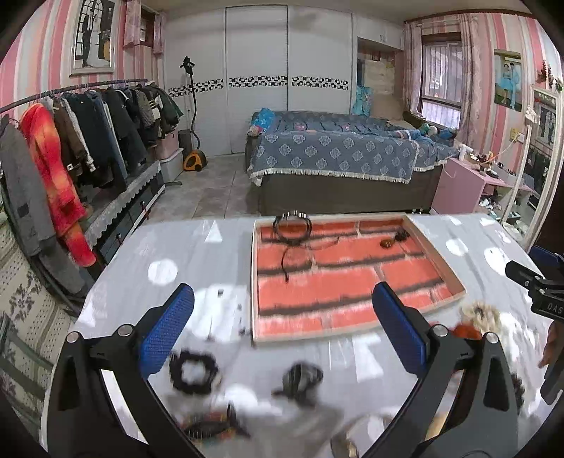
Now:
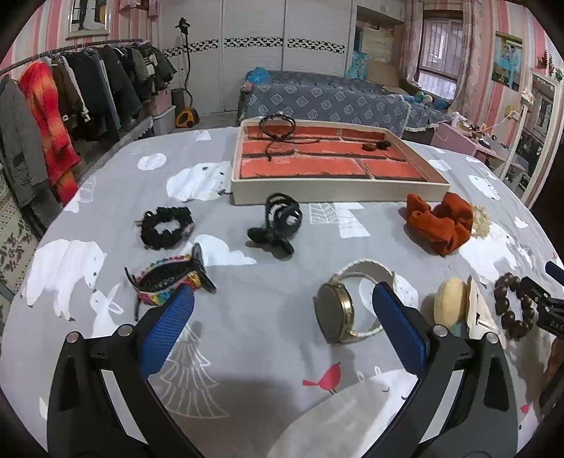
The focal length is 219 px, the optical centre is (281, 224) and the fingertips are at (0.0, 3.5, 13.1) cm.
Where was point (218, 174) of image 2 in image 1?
[236, 307]
